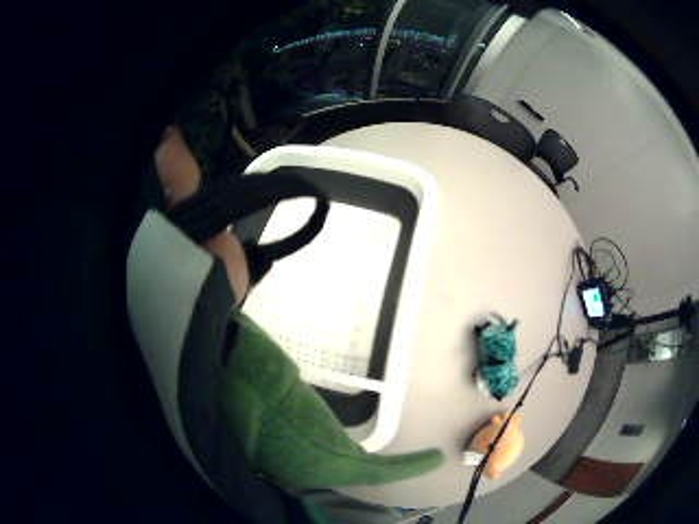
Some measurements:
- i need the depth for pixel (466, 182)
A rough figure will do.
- 40 centimetres
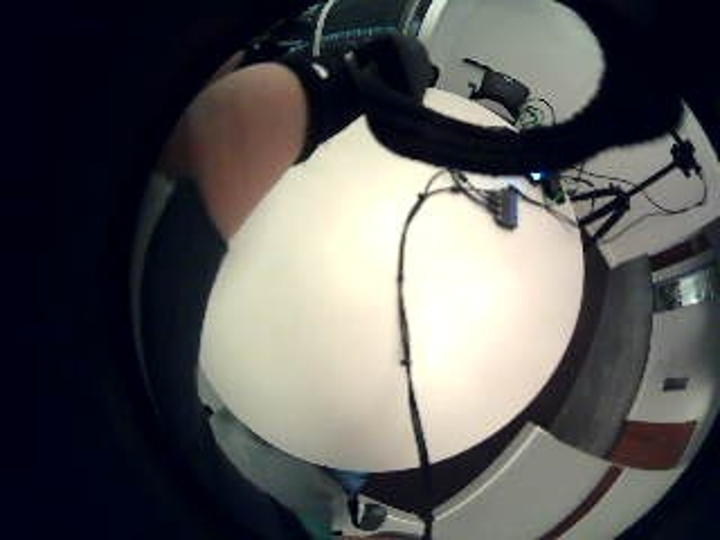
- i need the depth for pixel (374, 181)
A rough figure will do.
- 30 centimetres
